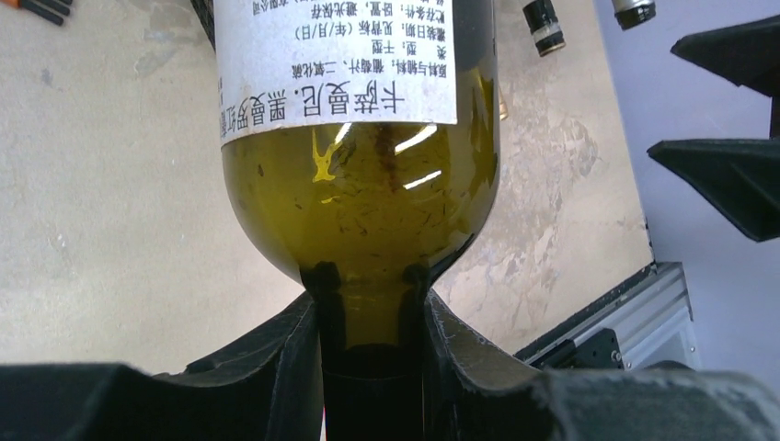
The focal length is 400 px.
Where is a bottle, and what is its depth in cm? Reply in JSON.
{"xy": [359, 80], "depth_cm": 8.1}
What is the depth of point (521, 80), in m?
0.481
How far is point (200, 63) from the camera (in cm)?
31.3
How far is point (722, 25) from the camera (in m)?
0.488
